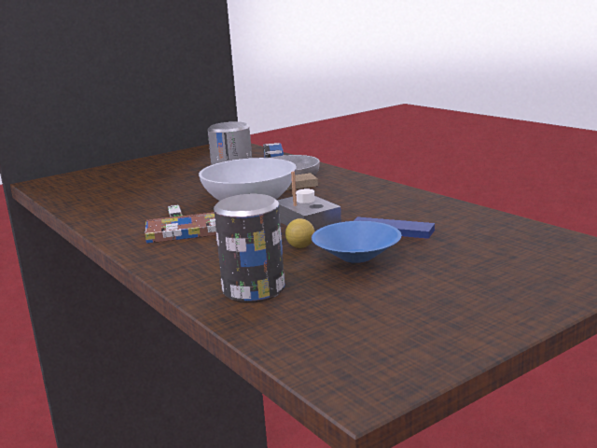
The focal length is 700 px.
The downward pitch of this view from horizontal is 19°.
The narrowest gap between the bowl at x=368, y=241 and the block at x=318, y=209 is 57mm.
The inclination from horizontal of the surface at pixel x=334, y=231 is 39°.
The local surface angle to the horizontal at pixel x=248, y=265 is 90°.
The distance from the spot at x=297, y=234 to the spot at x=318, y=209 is 95mm.
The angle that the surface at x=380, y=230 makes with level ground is 38°.
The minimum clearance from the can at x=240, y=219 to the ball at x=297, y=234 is 89mm.
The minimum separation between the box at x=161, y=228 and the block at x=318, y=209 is 87mm.
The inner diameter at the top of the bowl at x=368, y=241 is 106mm.
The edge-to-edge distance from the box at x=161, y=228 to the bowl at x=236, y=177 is 26mm.
